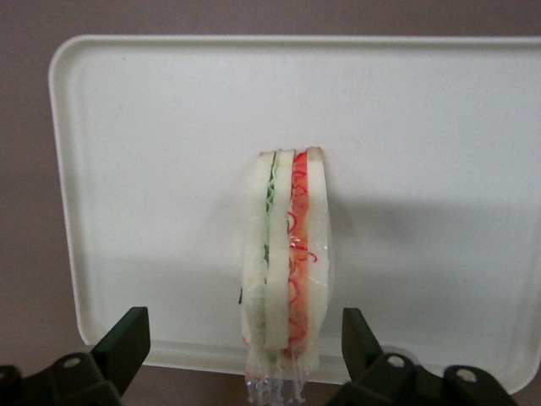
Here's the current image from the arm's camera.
Q: I'd like to know the distance between the surface at (155, 325) and the surface at (58, 182).
A: Around 146 mm, point to point.
Q: Work out how far the cream tray at (152, 169) is from the camera's viewpoint.
A: Estimated at 255 mm.
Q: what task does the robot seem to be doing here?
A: picking up or placing a wrapped sandwich
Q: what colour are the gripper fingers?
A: black
Q: Is the surface at (451, 103) located more distant from the camera compared to the sandwich at (286, 254)?
A: yep
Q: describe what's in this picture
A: A plastic-wrapped sandwich with green and red fillings sits on a whitish tray on a brownish surface, with two black gripper fingers at the bottom of the view.
